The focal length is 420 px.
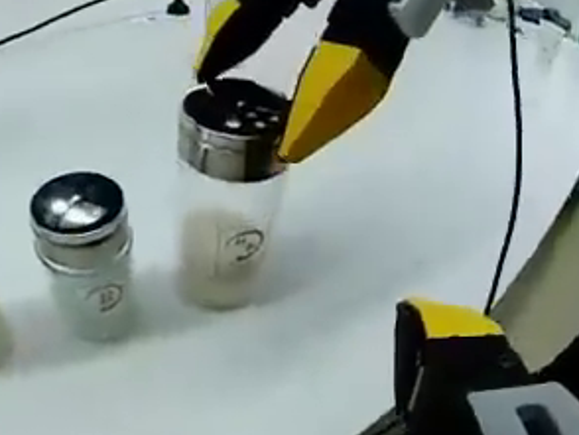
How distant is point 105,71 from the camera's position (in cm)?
42.2

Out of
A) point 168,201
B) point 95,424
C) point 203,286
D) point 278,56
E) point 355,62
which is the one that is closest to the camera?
point 355,62

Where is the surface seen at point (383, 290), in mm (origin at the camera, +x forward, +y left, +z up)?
(279, -66, -51)

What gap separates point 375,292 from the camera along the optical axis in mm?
277

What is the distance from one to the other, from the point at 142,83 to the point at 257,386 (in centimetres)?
34.5

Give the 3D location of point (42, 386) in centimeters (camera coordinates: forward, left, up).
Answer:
(18.0, 12.0, -9.8)

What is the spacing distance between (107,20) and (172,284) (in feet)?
1.638

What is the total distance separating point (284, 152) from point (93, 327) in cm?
13.9

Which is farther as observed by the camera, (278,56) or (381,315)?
(278,56)

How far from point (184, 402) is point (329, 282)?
122mm

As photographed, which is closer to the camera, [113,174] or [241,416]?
[241,416]

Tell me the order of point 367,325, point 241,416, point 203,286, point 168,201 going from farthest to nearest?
point 168,201 → point 367,325 → point 203,286 → point 241,416

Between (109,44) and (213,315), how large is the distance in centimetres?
42.1

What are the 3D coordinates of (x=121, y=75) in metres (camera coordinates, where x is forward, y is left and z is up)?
(0.423, 0.189, 0.160)

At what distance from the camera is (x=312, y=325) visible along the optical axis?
0.250 meters

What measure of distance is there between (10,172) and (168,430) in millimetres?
239

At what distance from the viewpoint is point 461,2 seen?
89.0cm

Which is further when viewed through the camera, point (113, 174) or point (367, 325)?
point (113, 174)

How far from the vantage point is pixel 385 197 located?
0.350m

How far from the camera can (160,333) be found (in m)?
0.224

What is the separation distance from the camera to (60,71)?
40.8 centimetres

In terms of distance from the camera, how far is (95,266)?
0.164 metres

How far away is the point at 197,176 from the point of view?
0.179m
